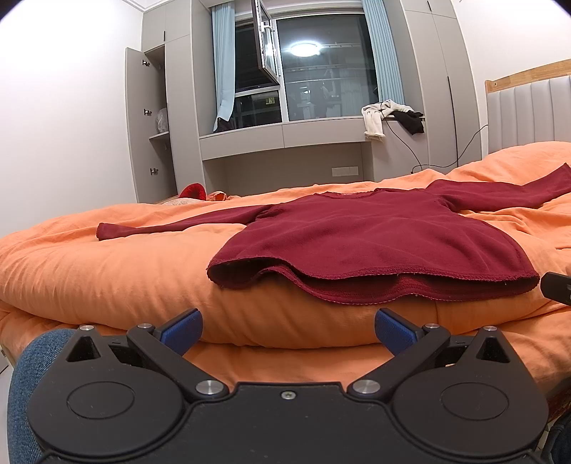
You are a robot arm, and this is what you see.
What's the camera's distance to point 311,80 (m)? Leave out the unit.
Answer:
2.57
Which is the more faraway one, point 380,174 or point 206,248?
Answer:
point 380,174
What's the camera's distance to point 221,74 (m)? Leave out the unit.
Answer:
2.16
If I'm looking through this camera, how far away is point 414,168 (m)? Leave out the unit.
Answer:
1.93
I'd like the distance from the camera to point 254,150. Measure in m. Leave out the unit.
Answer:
2.04
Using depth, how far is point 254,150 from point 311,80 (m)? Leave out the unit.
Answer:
1.30
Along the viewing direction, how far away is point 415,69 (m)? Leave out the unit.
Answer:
1.70
